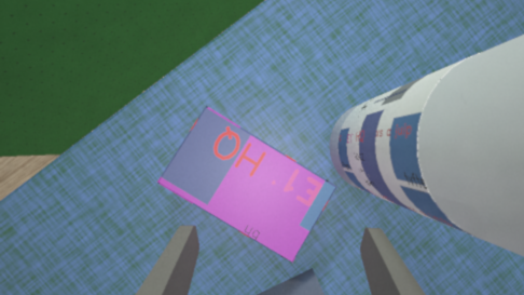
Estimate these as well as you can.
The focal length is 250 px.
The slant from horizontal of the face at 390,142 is 90°.
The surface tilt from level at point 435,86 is 89°.
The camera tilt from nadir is 1°.
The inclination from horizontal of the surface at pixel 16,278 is 0°.
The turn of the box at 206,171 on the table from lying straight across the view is 32°.
